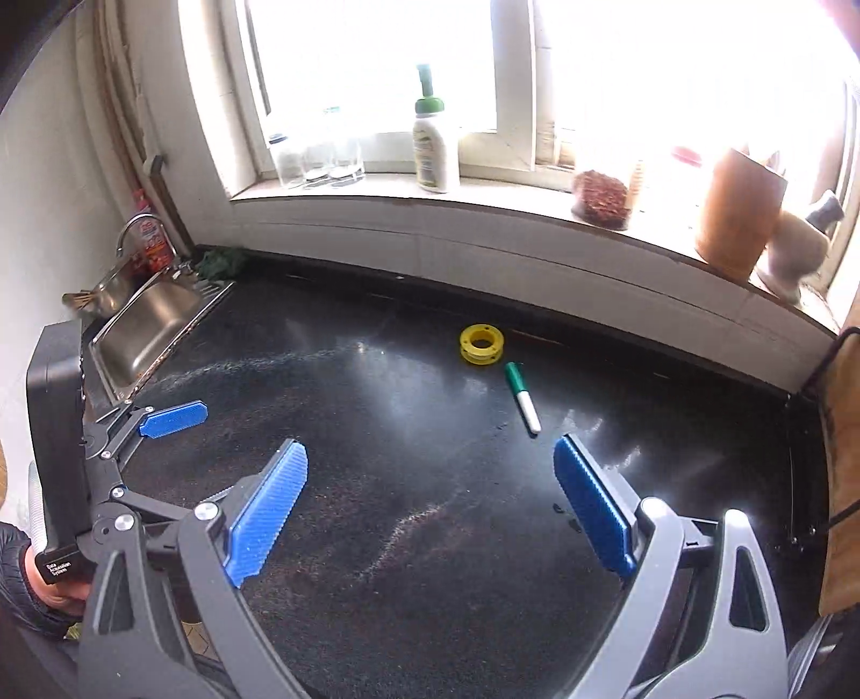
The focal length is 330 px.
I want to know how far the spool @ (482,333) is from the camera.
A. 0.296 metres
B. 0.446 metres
B. 0.446 metres
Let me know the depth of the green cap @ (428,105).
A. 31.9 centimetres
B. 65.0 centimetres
A. 31.9 centimetres
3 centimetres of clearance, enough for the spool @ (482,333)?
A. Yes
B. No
B. No
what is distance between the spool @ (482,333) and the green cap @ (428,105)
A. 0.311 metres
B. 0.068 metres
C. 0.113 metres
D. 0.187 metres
A. 0.311 metres
